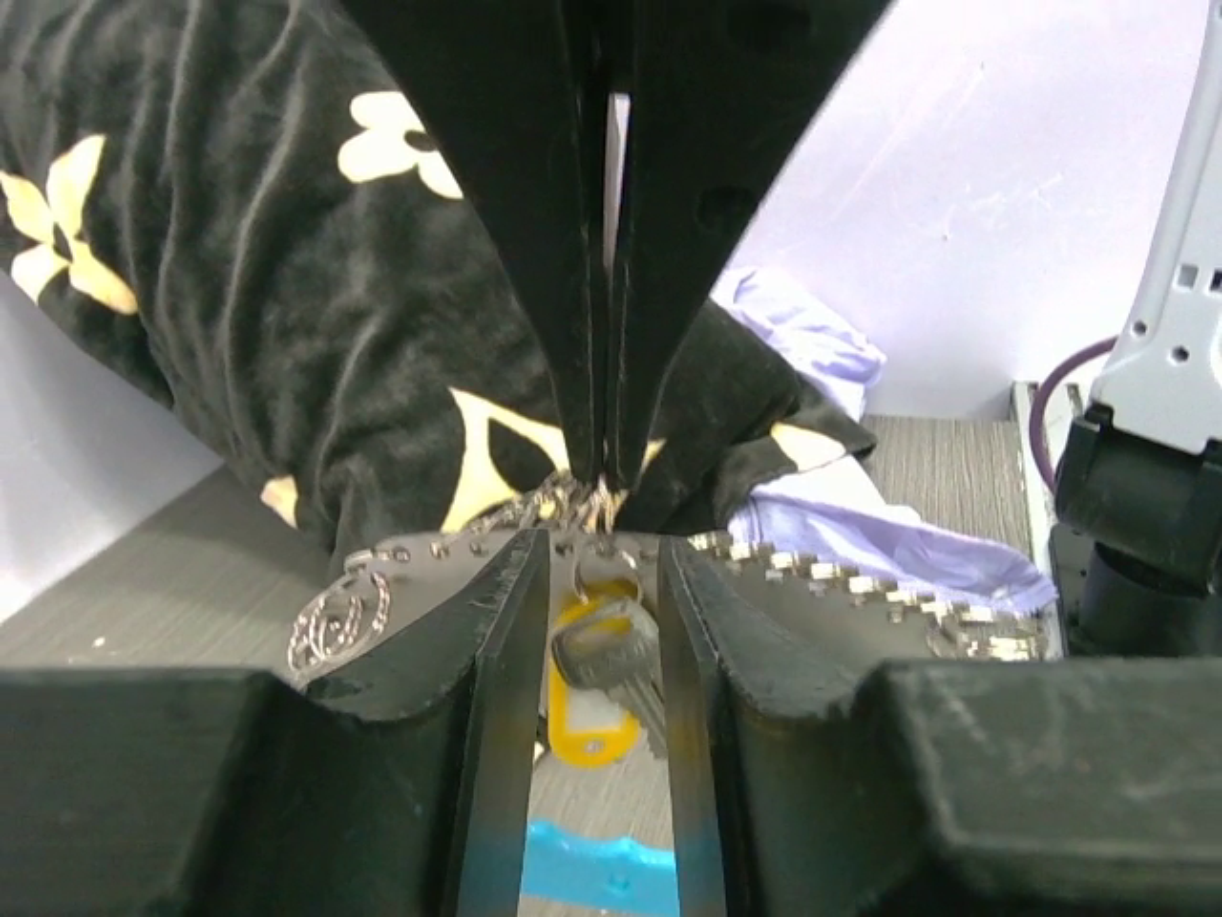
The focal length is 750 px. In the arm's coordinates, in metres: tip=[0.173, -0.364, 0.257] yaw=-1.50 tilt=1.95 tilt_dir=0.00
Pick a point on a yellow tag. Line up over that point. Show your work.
Yellow tag: at (592, 730)
Where the gripper would land: (600, 546)
Error right in the picture ≈ -0.012 m
Error up in the picture ≈ 0.004 m
Picture right, in the arm's axes = (cos(yaw), sin(yaw)) = (cos(-1.50), sin(-1.50)) = (0.071, -0.997)
Picture up, in the arm's axes = (-sin(yaw), cos(yaw)) = (0.997, 0.071)
Move = error right × picture right + error up × picture up = -0.012 × (0.071, -0.997) + 0.004 × (0.997, 0.071) = (0.003, 0.012) m
Goal = tip + move = (0.173, -0.364) + (0.003, 0.012) = (0.176, -0.352) m
Distance to move = √(0.003² + 0.012²) = 0.012 m
Lined up to begin with (within 0.02 m)? 0.012 < 0.02, so yes
